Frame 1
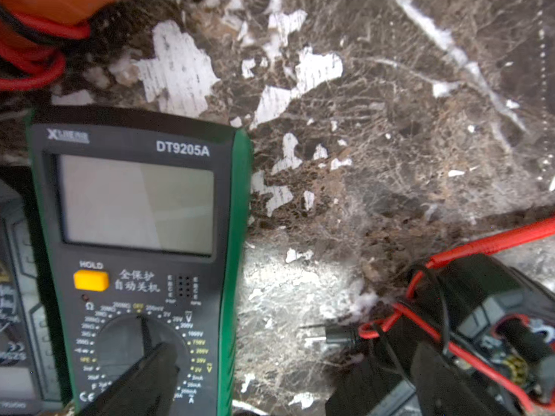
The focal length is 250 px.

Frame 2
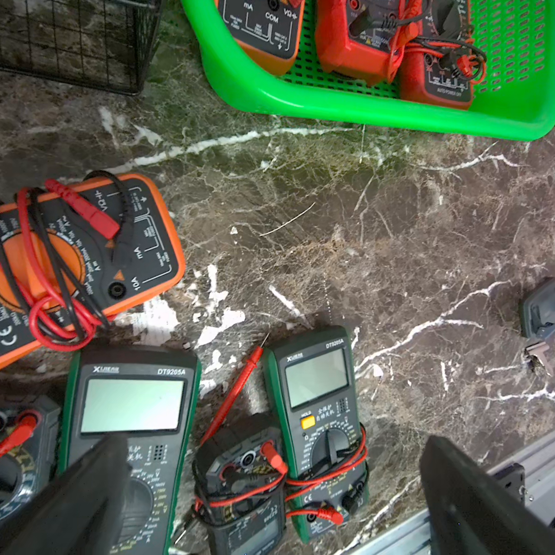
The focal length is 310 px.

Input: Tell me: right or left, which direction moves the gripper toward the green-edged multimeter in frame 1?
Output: left
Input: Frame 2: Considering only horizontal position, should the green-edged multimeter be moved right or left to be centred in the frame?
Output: right
